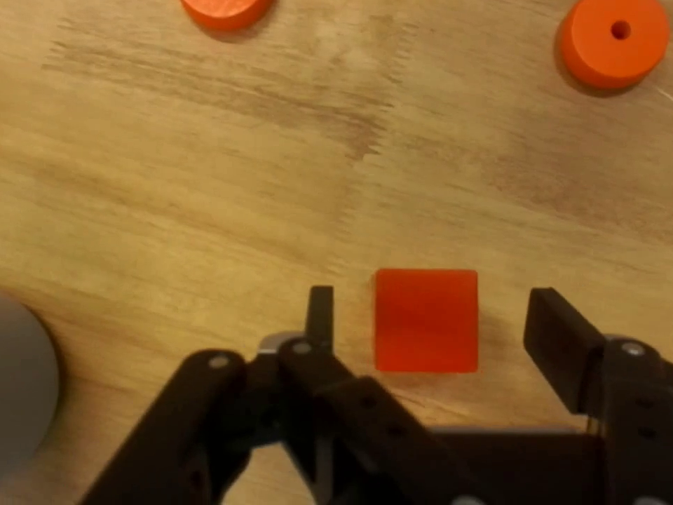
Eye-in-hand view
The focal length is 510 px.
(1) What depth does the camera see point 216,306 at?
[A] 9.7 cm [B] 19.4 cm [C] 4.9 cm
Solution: B
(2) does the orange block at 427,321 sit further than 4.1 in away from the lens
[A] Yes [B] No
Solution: A
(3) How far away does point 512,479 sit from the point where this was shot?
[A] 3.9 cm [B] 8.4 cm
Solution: B
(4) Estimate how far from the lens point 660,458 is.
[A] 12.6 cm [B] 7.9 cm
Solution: B
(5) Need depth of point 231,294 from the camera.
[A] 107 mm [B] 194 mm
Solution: B
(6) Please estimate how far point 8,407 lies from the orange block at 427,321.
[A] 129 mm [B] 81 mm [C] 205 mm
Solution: A
